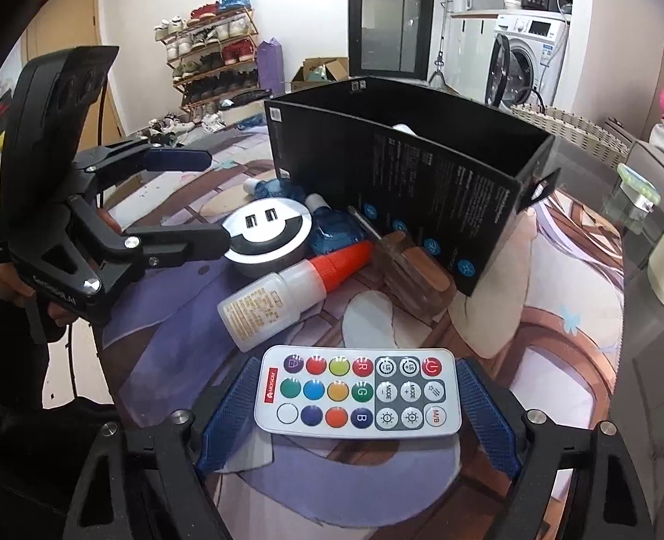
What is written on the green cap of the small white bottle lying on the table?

The cap of the small white bottle is red-orange rather than green, and no writing is discernible on it.

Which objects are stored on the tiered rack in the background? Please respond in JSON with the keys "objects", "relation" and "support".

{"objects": "shoes", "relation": "on", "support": "tiered rack"}

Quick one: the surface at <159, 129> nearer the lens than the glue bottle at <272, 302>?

No

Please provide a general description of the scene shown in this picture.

A gripper is positioned around a white remote control with colourful buttons above a table with a patterned covering, where several bottles, a round white and black device and a large black container also rest, with household furnishings behind.

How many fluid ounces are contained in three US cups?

Three US cups contain 24 US fluid ounces.

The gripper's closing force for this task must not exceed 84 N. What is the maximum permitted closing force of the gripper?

84 N

